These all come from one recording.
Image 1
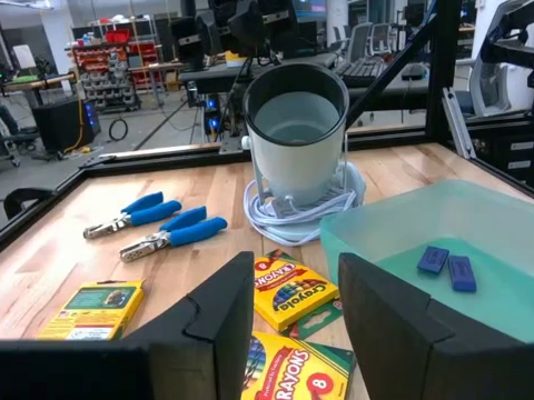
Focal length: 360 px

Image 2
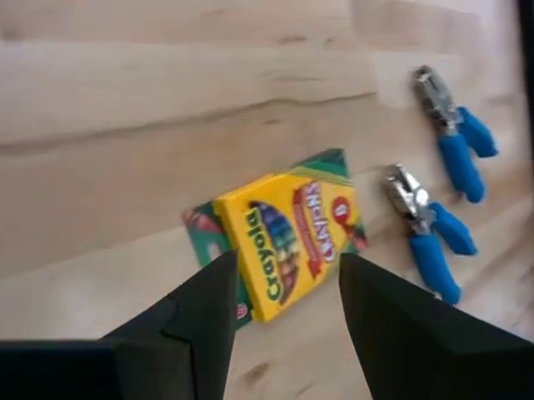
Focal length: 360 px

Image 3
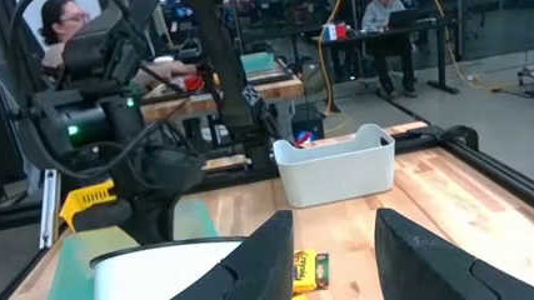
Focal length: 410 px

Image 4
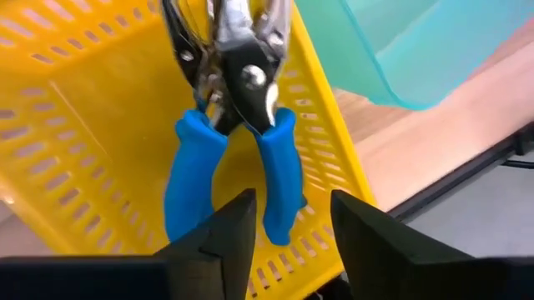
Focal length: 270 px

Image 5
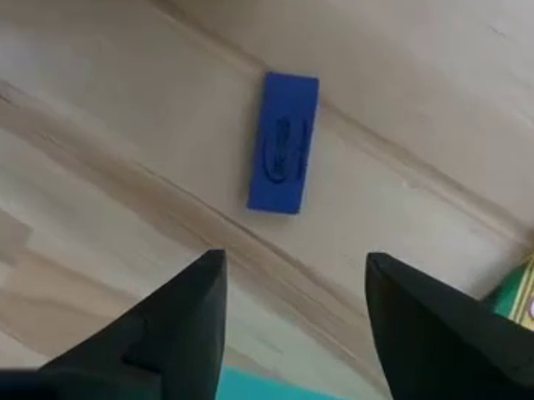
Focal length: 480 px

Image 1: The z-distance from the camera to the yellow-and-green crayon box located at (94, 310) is 335 millimetres.
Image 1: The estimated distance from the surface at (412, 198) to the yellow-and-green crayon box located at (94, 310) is 338 millimetres.
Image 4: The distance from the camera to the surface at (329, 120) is 113 millimetres.
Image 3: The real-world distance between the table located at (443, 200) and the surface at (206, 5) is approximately 471 millimetres.
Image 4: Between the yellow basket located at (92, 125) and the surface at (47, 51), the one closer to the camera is the surface at (47, 51).
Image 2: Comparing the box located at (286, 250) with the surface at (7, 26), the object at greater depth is the box located at (286, 250).
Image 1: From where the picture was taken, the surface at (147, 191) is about 619 millimetres away.
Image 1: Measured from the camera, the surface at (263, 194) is 435 millimetres away.
